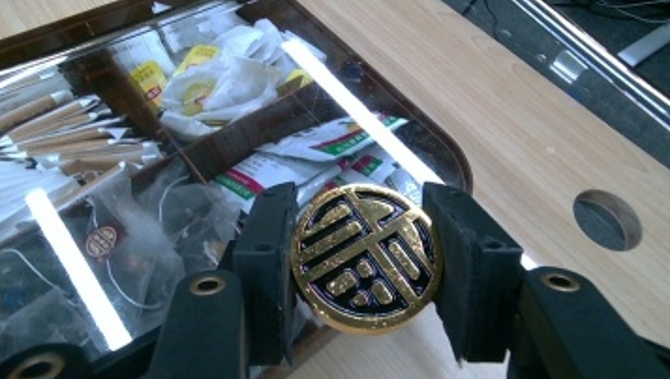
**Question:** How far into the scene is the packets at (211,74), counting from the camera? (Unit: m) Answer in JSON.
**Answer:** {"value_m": 0.256}

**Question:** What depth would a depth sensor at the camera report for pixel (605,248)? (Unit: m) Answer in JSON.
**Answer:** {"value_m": 0.287}

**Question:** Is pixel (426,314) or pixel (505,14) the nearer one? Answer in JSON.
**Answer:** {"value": "pixel (426,314)"}

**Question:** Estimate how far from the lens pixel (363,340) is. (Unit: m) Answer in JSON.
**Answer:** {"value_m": 0.238}

